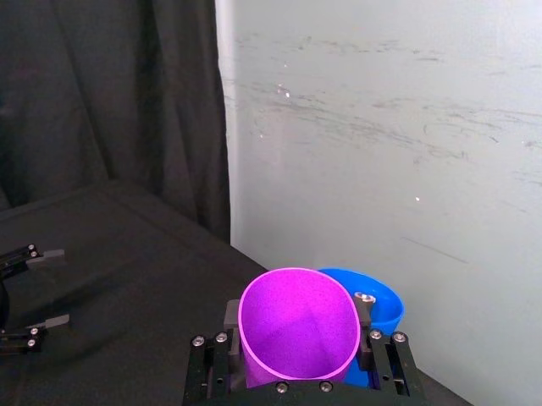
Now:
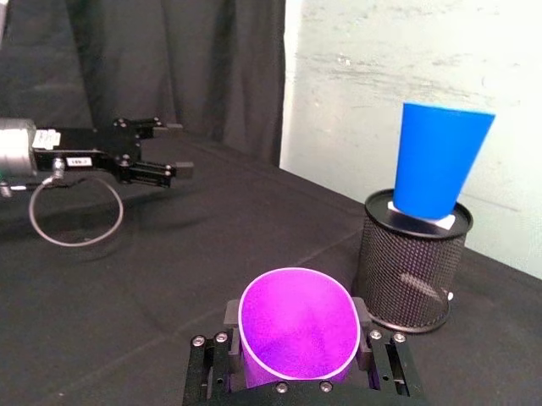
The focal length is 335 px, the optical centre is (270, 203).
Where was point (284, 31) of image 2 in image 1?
[217, 57]
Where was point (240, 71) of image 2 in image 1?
[174, 106]
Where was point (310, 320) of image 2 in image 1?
moved
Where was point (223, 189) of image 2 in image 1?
[141, 279]
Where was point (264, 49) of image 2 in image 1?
[197, 80]
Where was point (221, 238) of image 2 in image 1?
[122, 375]
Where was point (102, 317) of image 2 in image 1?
out of view
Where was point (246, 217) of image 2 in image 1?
[159, 331]
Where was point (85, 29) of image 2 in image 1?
out of view
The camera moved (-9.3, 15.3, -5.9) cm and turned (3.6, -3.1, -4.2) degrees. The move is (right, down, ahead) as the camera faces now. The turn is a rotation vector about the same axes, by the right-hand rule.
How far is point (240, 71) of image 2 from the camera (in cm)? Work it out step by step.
In image 1: (174, 106)
Lens distortion: small
Without the rotation = (174, 106) rotated by (-3.6, 3.1, 4.2) degrees = (201, 124)
Parallax in y = 124 − 71 = 53 px
Pixels from centre = 124 − 203 = -79 px
Depth = (focal length × move down − pixels from centre × move ahead) / parallax = (335 × 15.3 − (-79) × (-5.9)) / 53 = (5125.5 − 466.1) / 53 = 4659.4 / 53 = 87.9 cm
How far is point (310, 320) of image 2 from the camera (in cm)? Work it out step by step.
In image 1: it moved, so can't triangulate
Depth by eye ≈ 16.9 cm
